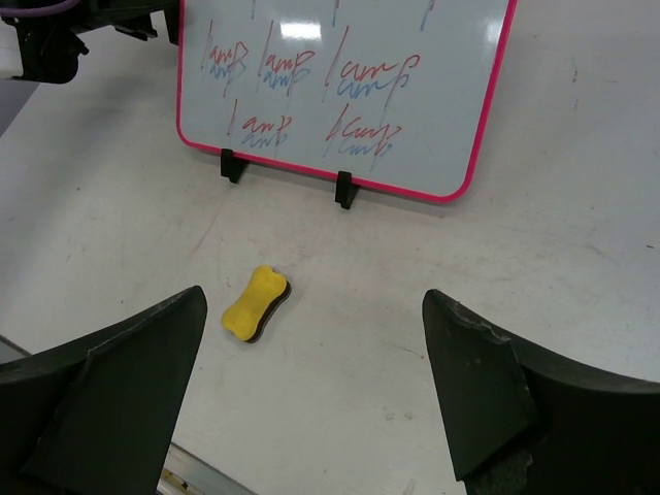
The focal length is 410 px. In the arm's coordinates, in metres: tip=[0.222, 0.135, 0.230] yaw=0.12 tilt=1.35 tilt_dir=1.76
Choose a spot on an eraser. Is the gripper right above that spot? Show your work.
Eraser: pixel (255, 303)
Going straight down, the gripper lands at: (402, 382)
Error right in the picture ≈ -0.130 m
Error up in the picture ≈ 0.075 m
Picture right, in the arm's axes = (cos(yaw), sin(yaw)) = (cos(0.12), sin(0.12)) = (0.993, 0.120)
Picture up, in the arm's axes = (-sin(yaw), cos(yaw)) = (-0.120, 0.993)
Move = error right · picture right + error up · picture up = -0.130 · (0.993, 0.120) + 0.075 · (-0.120, 0.993) = (-0.138, 0.059) m
Goal = tip + move = (0.222, 0.135) + (-0.138, 0.059) = (0.084, 0.194) m
Distance to move = √((-0.138)² + 0.059²) = 0.150 m
Lined up (within 0.02 m)? 0.150 ≥ 0.02, so no
